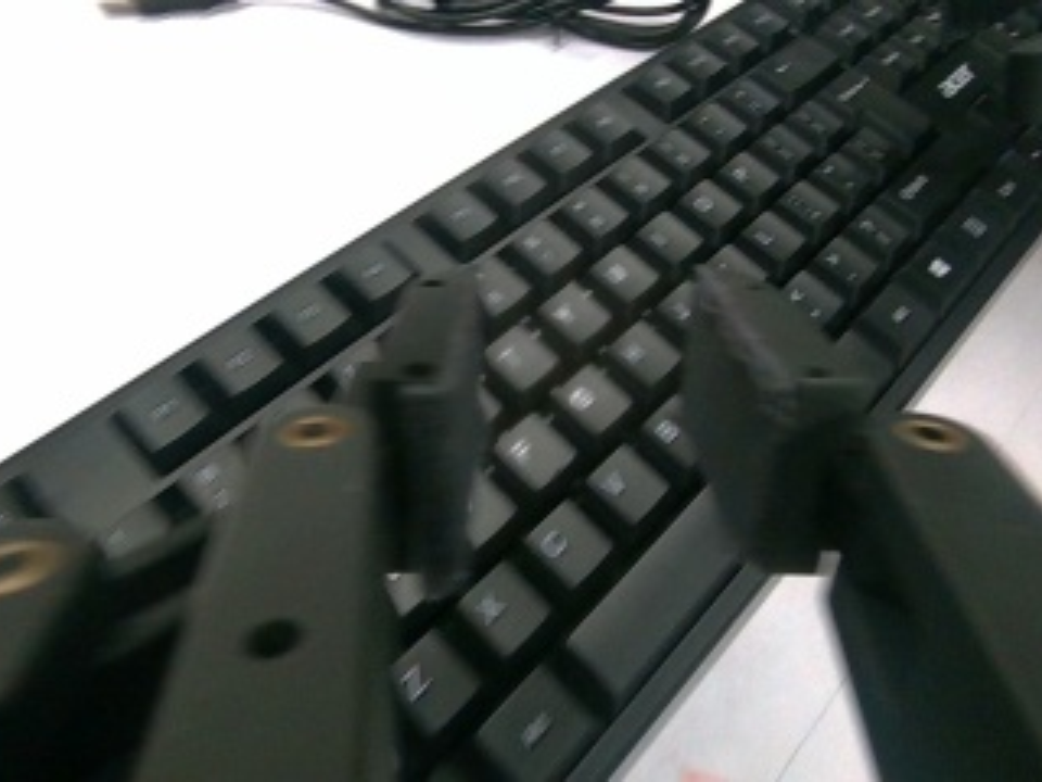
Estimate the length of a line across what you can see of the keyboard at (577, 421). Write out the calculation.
True size ≈ 13.0 cm
Endpoints: (434, 193), (715, 639)
Size in pixels = √((715 - 434)² + (639 - 193)²) = 527 px
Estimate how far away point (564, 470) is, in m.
0.15
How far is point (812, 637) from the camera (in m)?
0.16
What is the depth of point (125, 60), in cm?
23.3
